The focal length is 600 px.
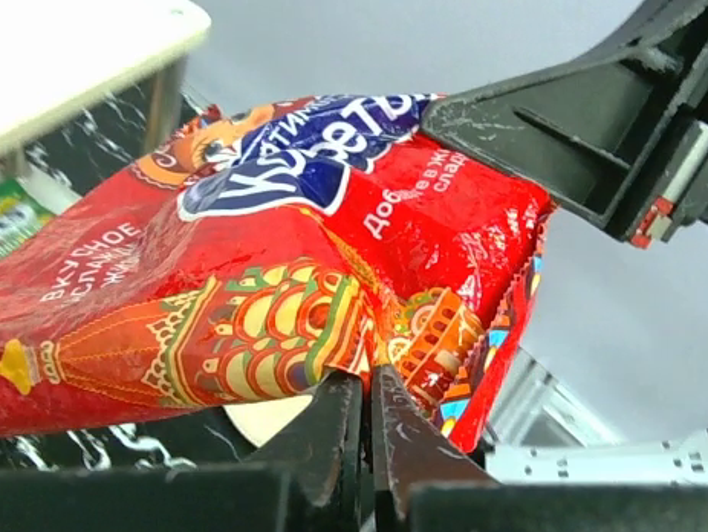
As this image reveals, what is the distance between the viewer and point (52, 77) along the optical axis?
350 mm

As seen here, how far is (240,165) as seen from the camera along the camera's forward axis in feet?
0.637

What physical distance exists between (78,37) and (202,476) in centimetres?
40.6

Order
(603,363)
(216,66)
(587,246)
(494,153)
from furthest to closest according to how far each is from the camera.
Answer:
(216,66)
(603,363)
(587,246)
(494,153)

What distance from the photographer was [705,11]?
0.210m

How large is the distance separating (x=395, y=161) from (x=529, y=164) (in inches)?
2.37

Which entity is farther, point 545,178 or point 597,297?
point 597,297

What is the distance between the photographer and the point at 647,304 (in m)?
0.699

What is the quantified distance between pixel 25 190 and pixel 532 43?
0.547 metres

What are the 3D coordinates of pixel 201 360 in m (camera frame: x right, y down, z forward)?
(-0.034, 0.021, 0.134)

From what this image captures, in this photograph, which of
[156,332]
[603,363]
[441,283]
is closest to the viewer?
[156,332]

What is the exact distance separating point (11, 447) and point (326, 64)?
22.58 inches

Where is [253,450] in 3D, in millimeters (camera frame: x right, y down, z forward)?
(-14, 26, 84)

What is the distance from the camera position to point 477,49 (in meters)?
0.674

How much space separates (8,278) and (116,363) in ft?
0.274

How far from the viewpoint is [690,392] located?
0.719m

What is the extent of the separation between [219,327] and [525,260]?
9.9cm

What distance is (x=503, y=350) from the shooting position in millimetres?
169

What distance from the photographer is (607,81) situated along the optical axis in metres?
0.221

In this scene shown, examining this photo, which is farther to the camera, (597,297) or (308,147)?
(597,297)

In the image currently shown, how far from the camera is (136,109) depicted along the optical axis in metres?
0.863

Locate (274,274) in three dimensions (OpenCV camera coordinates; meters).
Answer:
(-0.019, 0.002, 0.146)

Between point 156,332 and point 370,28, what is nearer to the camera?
point 156,332
